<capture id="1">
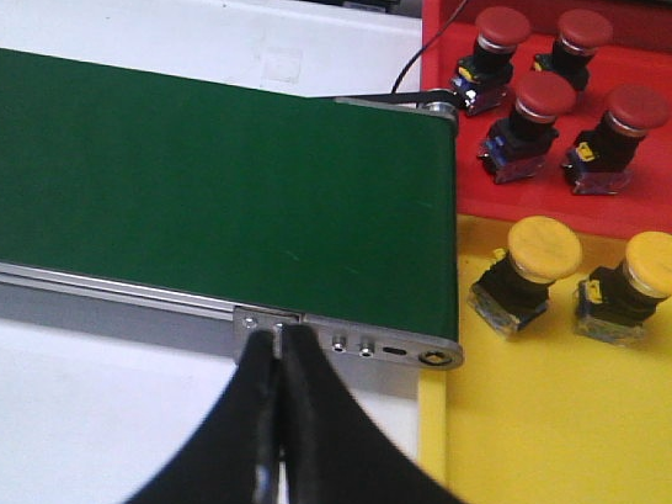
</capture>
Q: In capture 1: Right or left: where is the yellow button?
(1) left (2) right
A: 2
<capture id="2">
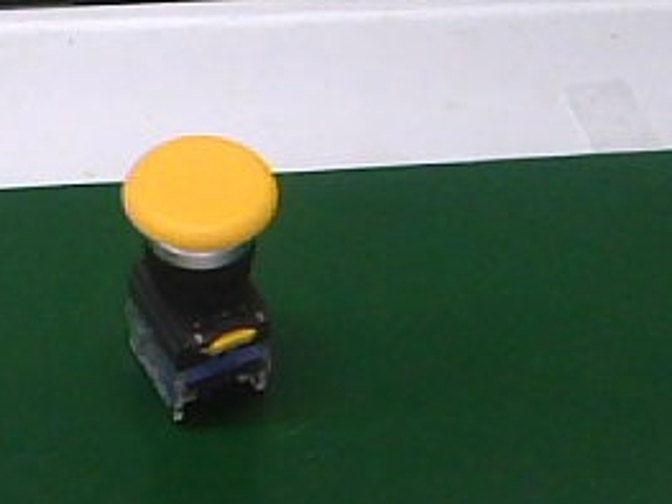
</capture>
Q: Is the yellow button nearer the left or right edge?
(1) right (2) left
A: 2
